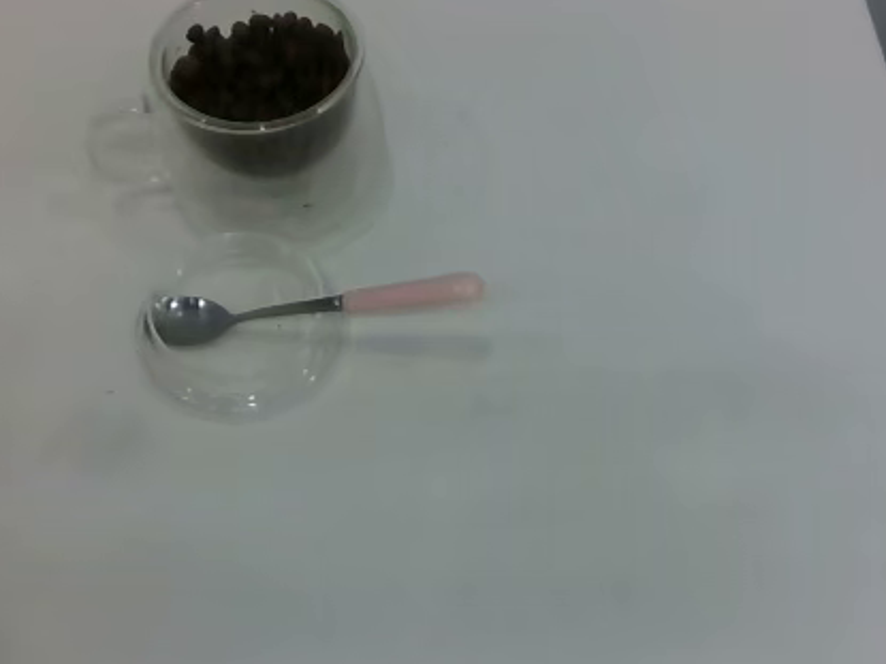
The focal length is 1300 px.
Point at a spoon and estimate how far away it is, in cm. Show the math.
Position in the image: (191, 321)
Endpoints: (152, 324), (478, 297)
Apparent span = sqrt((478 - 152)^2 + (324 - 297)^2) = 327 px
Real span ≈ 14.0 cm
Distance from the camera = focal length * real span / apparent span = 1300 * 14.0 / 327 = 55.7 cm
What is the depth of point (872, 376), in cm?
54.1
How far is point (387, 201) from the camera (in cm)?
59.1
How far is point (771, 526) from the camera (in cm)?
50.9
